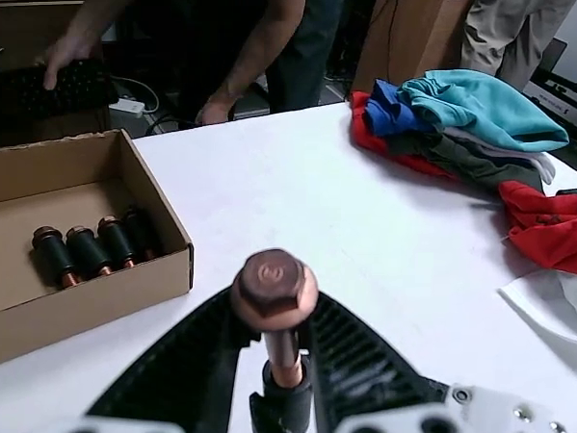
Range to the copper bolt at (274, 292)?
roughly 111 mm
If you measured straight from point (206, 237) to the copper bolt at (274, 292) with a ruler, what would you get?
roughly 295 mm
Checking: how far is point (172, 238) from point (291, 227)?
roughly 121 mm
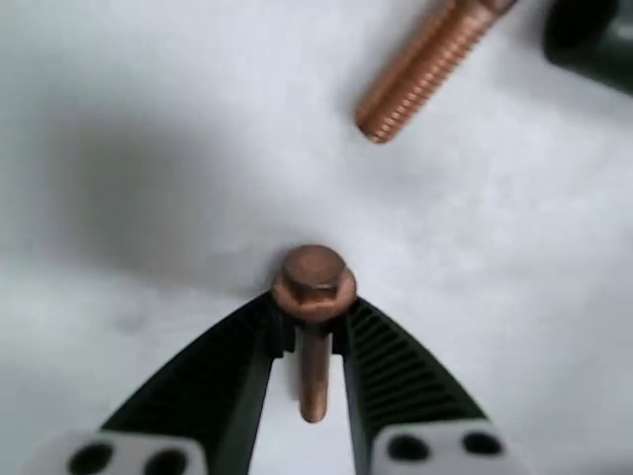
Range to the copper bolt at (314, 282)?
roughly 108 mm
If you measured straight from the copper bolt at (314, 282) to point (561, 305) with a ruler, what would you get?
roughly 75 mm
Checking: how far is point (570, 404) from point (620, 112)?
roughly 109 mm
